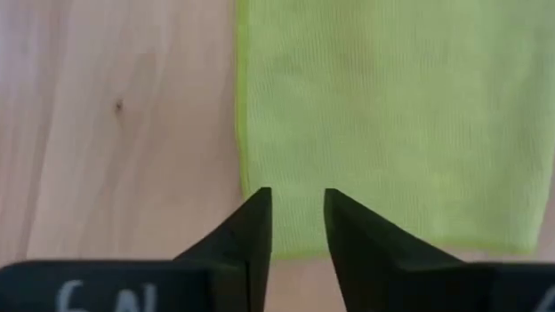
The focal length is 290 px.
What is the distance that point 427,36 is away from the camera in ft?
0.452

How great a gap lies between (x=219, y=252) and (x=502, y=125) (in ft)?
0.521

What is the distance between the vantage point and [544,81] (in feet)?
0.475

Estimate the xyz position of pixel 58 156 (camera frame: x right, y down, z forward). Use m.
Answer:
(-0.107, 0.000, 0.137)

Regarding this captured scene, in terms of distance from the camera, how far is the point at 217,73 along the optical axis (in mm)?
135

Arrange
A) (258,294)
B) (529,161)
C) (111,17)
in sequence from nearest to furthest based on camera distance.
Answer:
(258,294) < (111,17) < (529,161)

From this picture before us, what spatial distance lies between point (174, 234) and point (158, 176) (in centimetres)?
3.1

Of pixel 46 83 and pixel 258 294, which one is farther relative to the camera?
pixel 46 83

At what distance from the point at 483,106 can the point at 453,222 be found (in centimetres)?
6.3

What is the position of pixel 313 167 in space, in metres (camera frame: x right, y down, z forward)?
(0.018, 0.006, 0.145)

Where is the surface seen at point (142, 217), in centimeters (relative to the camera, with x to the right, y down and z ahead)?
(-6.8, 3.1, 14.4)

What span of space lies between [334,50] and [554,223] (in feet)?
0.506

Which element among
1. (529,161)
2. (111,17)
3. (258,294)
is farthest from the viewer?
(529,161)

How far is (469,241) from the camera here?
0.157 meters

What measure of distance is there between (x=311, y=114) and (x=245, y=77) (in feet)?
0.119

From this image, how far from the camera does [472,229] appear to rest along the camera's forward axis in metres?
0.156

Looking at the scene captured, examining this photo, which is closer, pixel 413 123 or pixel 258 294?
pixel 258 294

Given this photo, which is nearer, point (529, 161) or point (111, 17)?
point (111, 17)

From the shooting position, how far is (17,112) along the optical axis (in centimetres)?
13.3

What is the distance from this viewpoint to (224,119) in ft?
0.454

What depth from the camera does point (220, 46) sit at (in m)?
0.133

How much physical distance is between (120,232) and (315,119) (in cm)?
11.4

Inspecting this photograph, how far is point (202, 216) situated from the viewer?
146mm
